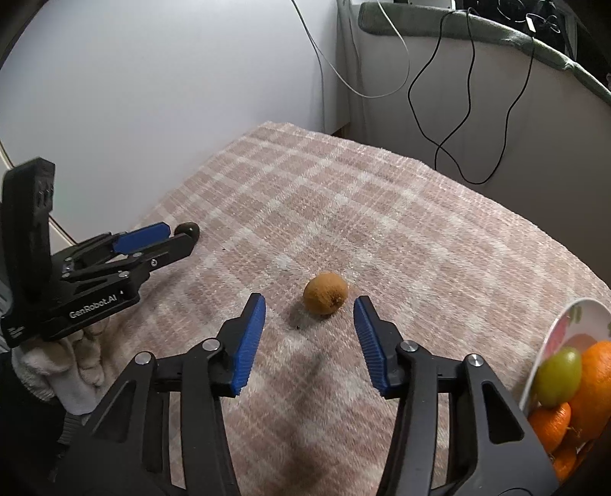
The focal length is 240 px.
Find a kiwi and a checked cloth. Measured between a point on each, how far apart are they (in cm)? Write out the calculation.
Kiwi: at (325, 293), depth ≈ 13.9 cm
Checked cloth: at (382, 214), depth ≈ 19.1 cm
Offset in the image plane ≈ 7.5 cm
Depth offset = 19.1 - 13.9 = 5.2 cm
Distance = √(offset in the image plane² + depth offset²) = √(7.5² + 5.2²) = 9.1 cm
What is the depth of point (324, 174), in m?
0.233
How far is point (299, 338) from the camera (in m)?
0.142
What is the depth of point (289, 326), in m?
0.149
